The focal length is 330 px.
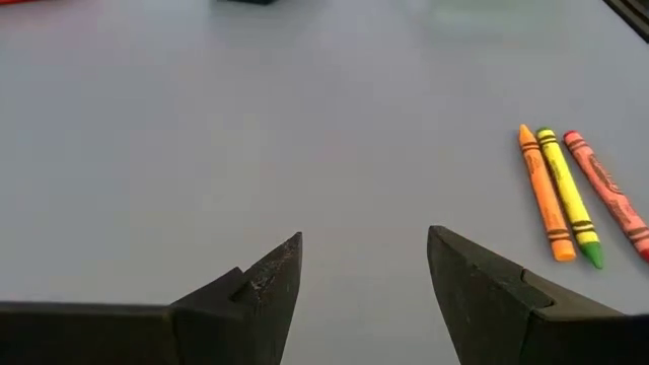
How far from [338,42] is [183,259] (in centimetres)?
22.7

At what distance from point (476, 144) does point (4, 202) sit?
31.4cm

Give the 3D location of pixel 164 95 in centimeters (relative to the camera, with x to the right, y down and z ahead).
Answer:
(-13.6, -7.5, 27.3)

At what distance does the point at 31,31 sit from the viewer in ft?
1.199

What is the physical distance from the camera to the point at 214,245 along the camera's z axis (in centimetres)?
18.3

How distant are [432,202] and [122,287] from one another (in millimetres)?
176

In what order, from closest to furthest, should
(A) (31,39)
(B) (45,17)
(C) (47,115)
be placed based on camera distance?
(C) (47,115)
(A) (31,39)
(B) (45,17)

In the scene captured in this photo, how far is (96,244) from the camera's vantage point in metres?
0.191

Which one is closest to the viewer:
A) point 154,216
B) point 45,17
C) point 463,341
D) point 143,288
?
point 463,341

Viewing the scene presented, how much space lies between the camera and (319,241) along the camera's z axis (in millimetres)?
179

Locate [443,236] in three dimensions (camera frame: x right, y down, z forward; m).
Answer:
(0.033, 0.015, 0.093)

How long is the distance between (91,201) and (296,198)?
0.443ft

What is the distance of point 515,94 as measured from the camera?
0.776ft

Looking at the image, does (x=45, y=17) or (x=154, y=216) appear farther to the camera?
(x=45, y=17)

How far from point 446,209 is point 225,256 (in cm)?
12.5

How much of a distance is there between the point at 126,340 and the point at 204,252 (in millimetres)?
154

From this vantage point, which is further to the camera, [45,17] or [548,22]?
[45,17]

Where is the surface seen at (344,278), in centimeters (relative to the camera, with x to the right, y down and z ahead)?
(0.9, 4.7, 16.6)

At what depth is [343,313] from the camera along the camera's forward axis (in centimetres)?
15.6

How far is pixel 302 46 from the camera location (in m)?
0.300

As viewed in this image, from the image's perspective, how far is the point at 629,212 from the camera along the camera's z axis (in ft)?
0.540

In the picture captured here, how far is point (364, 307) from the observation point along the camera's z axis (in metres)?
0.156

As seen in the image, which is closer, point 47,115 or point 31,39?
point 47,115
